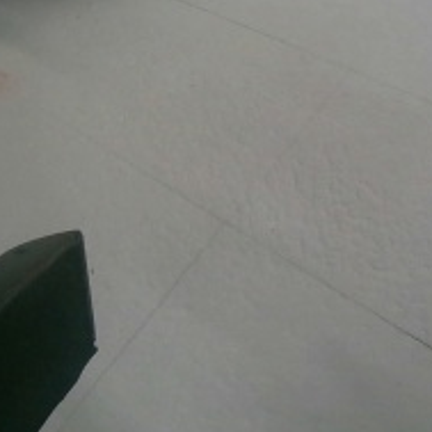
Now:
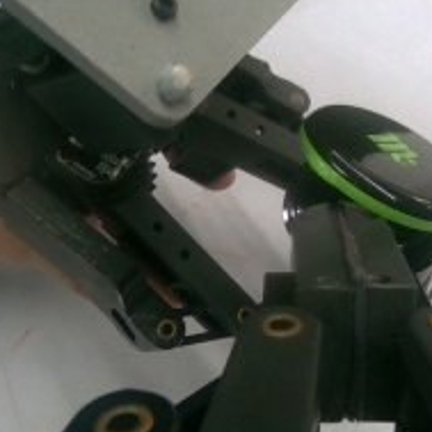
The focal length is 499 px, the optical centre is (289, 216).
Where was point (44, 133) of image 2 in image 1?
out of view
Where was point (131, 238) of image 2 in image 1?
moved
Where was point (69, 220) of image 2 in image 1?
out of view
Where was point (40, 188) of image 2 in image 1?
out of view
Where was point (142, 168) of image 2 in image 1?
out of view
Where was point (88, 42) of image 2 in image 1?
out of view
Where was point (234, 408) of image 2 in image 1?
on the gripper
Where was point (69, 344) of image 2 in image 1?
out of view
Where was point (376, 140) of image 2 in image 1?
out of view
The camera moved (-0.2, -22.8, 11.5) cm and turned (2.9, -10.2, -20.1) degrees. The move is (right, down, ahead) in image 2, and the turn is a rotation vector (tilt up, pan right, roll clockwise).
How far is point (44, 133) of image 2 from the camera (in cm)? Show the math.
In image 1: out of view, so can't triangulate
Estimated depth ~ 11.5 cm
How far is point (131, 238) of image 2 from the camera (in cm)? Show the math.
In image 1: it moved, so can't triangulate
Estimated depth ~ 13.0 cm
